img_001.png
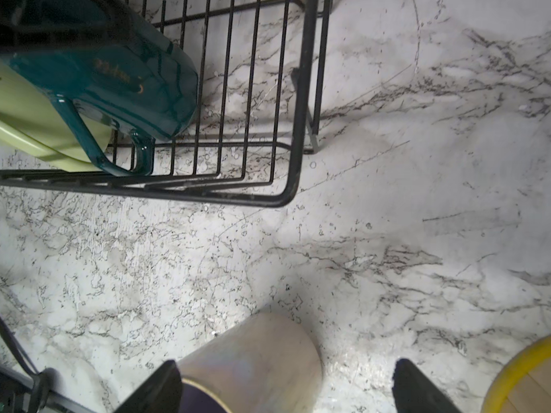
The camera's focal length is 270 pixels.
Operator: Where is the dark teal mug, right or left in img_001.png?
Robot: Left.
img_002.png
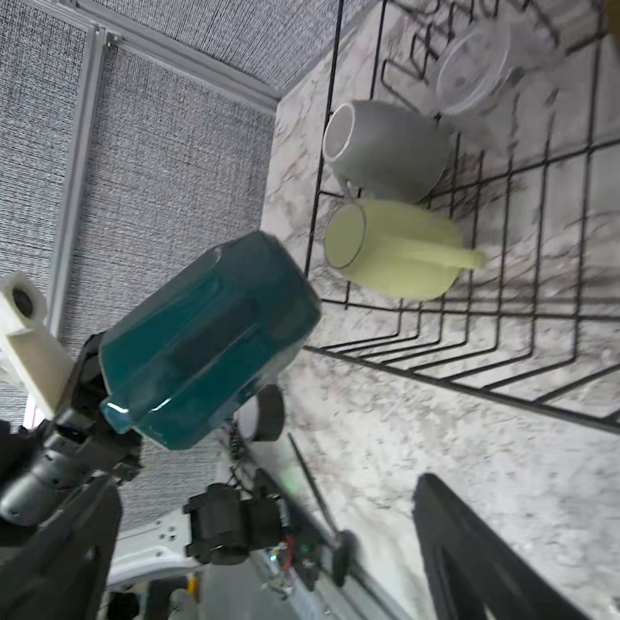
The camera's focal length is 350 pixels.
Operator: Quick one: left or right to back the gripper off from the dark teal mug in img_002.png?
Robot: Right.
